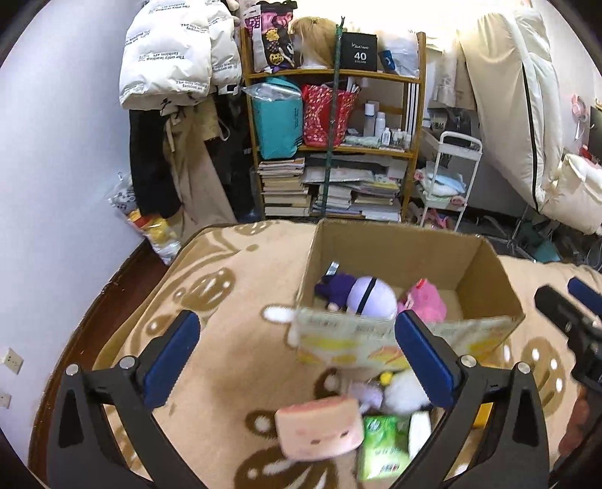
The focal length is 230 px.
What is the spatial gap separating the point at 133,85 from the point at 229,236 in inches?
19.26

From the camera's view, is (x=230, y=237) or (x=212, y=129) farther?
(x=212, y=129)

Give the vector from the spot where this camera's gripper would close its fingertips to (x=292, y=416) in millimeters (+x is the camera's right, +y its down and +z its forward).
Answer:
(-5, 112, 29)

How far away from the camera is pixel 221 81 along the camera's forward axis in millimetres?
629

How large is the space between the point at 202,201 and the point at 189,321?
0.964 metres

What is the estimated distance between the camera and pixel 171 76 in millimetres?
418

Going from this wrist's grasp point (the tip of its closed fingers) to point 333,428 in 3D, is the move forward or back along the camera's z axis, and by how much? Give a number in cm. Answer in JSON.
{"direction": "forward", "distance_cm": 1.9}

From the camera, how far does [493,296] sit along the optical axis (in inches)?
8.28

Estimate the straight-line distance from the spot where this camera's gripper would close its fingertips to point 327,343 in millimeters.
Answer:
100

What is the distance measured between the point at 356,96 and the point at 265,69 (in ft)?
1.238

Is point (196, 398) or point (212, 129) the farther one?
point (212, 129)

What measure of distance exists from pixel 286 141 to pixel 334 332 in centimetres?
80.4

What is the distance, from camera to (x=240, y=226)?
1.656 ft

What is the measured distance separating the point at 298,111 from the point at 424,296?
2.548 ft

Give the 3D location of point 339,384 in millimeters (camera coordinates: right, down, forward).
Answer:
(47, 157, 225)

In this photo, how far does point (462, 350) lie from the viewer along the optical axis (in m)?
0.183

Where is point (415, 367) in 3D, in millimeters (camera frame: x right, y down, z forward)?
(50, 52, 80)

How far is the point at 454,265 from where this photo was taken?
0.284 m

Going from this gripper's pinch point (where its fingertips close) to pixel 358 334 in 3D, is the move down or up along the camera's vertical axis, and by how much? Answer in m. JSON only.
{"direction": "down", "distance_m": 0.042}

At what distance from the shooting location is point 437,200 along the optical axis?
30.53 inches

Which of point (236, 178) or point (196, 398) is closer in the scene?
point (196, 398)

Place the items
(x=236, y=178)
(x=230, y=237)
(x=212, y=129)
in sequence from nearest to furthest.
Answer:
(x=230, y=237) < (x=212, y=129) < (x=236, y=178)

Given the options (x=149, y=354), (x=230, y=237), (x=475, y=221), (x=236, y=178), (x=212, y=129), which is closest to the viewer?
(x=149, y=354)

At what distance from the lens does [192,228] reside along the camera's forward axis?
39.05 inches

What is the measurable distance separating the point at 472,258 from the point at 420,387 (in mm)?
203

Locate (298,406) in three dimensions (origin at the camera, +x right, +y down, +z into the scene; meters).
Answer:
(0.001, 0.148, 0.177)

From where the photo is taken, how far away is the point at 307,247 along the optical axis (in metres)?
0.417
